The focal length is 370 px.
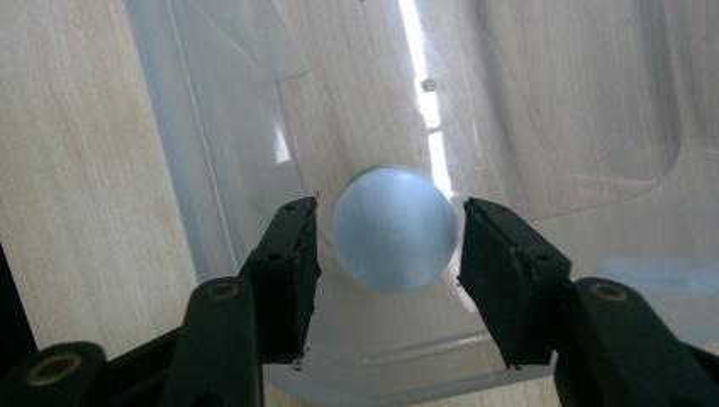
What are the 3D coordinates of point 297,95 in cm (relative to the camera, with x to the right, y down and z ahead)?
(-2.8, -4.9, 16.9)

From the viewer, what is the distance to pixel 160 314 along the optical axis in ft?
0.596

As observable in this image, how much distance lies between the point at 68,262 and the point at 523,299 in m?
0.206

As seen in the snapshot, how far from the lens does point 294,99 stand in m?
0.169

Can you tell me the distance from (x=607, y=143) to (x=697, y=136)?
0.040m

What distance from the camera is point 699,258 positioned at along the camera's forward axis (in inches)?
6.79

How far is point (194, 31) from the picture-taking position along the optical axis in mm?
167

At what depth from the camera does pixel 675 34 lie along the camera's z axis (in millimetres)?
163

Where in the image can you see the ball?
(392, 229)

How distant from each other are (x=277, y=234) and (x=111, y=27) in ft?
0.506

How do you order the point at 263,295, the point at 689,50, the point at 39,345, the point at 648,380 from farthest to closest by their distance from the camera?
1. the point at 39,345
2. the point at 689,50
3. the point at 263,295
4. the point at 648,380

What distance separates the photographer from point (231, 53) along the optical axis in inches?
6.61

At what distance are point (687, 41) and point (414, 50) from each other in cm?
12.2

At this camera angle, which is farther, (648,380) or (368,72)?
(368,72)

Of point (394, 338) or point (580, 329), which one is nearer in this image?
point (580, 329)

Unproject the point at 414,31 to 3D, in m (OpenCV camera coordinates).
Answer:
(0.025, -0.077, 0.165)

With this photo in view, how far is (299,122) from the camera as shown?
0.170m

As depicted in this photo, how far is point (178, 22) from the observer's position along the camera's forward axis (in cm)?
16.7
